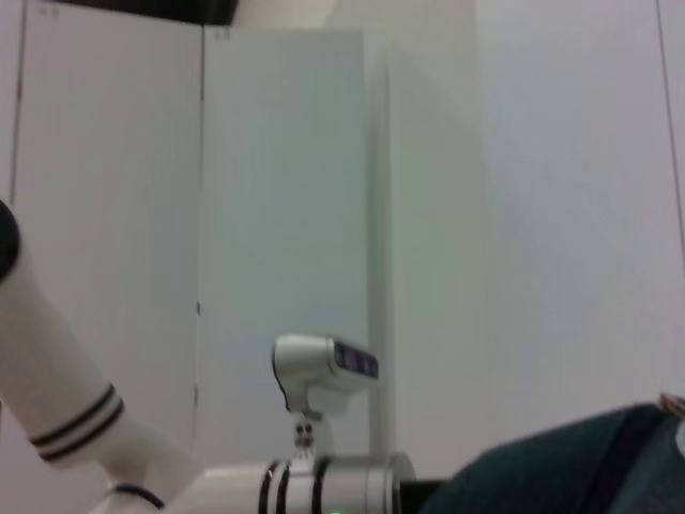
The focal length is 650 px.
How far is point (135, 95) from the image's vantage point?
1304 millimetres

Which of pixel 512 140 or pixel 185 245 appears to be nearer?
pixel 512 140

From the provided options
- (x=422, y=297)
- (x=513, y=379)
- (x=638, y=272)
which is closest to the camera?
(x=638, y=272)

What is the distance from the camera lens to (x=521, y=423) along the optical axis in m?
0.925

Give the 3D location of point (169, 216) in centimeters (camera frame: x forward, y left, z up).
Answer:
(130.3, 36.2, 8.6)

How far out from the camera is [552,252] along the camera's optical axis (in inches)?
34.09

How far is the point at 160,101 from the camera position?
4.323ft

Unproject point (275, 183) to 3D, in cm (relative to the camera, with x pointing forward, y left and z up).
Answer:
(133.9, 15.4, 15.7)

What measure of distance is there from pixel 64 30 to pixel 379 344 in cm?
88.0

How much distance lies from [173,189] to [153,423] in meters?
0.462

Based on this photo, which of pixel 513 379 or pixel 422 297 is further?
pixel 422 297

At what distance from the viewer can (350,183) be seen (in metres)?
1.356

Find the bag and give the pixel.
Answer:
[557, 471]

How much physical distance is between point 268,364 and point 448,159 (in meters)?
0.545

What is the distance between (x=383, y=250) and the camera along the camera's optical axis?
1383mm

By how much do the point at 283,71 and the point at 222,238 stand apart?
37.5cm

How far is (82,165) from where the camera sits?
4.144 feet

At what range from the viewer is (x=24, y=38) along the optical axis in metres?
1.243
